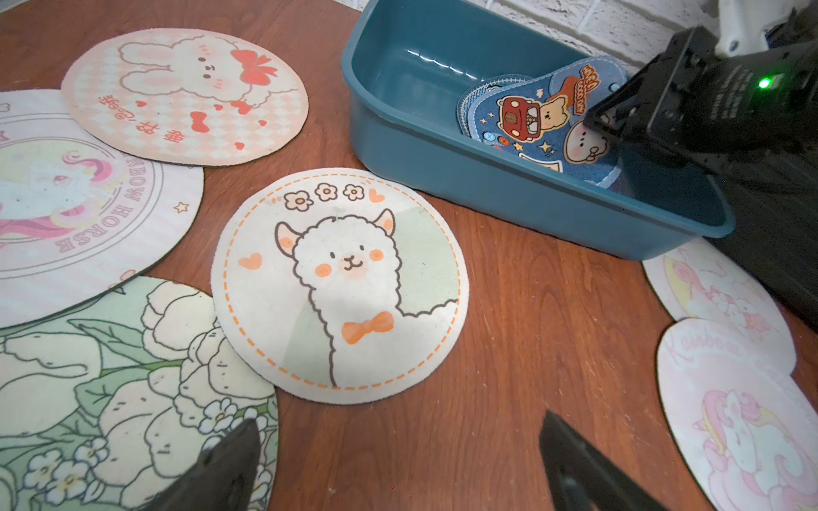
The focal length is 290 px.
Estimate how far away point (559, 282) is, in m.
0.251
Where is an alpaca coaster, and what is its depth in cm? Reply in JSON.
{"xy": [339, 279], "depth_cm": 19.7}
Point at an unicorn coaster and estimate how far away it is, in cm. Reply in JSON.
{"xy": [742, 419], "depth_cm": 23.2}
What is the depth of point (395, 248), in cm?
22.1
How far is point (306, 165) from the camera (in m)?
0.241
